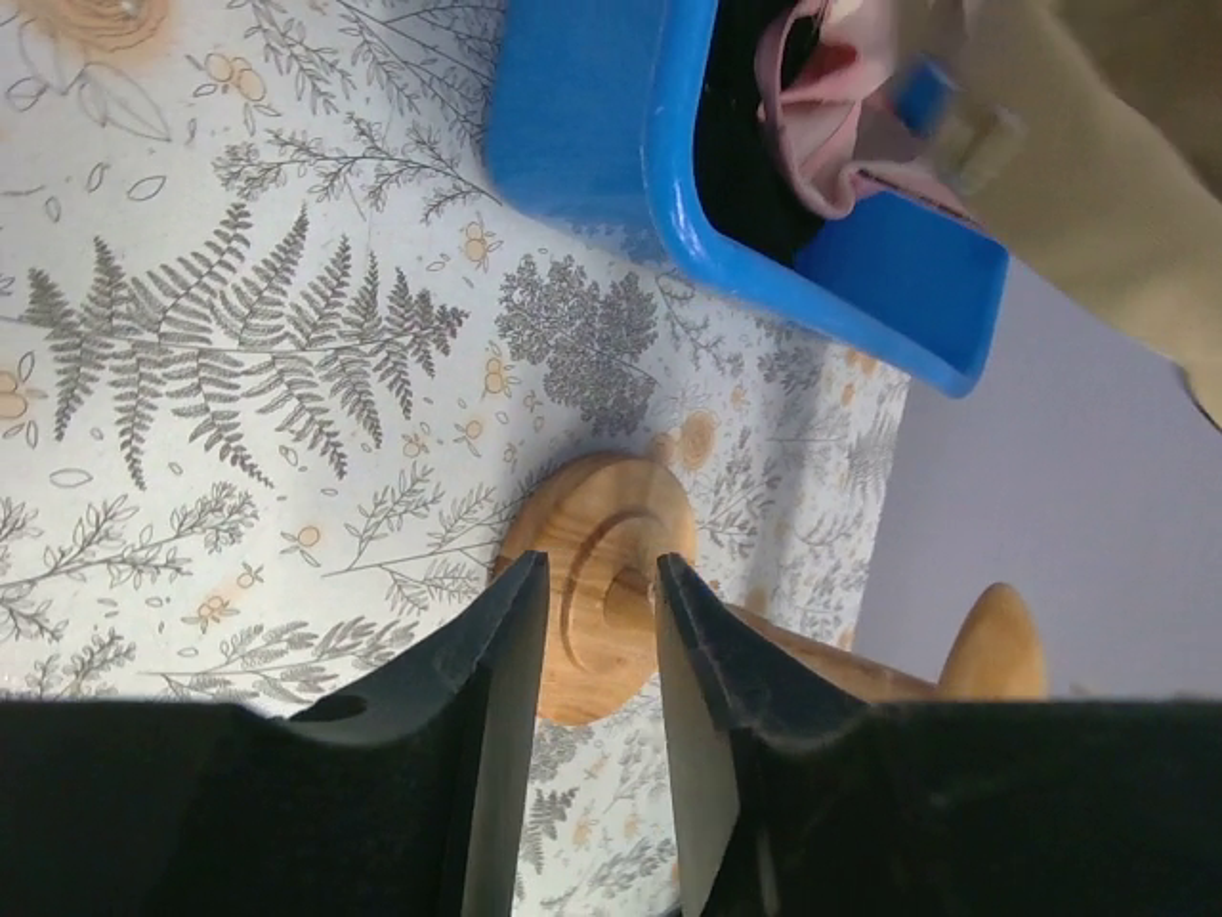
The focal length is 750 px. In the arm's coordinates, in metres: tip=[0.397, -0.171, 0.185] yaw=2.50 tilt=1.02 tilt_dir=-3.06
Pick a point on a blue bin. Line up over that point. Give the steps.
Blue bin: at (596, 94)
Going straight down, the gripper lands at: (217, 435)
Offset right in the picture ≈ 0.108 m
Offset up in the picture ≈ 0.113 m
Picture right, in the arm's axes = (cos(yaw), sin(yaw)) = (cos(2.50), sin(2.50)) = (-0.801, 0.598)
Picture up, in the arm's axes = (-sin(yaw), cos(yaw)) = (-0.598, -0.801)
Move = offset right × picture right + offset up × picture up = 0.108 × (-0.801, 0.598) + 0.113 × (-0.598, -0.801) = (-0.154, -0.026) m
Goal = tip + move = (0.397, -0.171) + (-0.154, -0.026) = (0.243, -0.197) m
Distance to move = √((-0.154)² + (-0.026)²) = 0.156 m
Lined up before moving (within 0.02 m)? 0.156 ≥ 0.02, so no
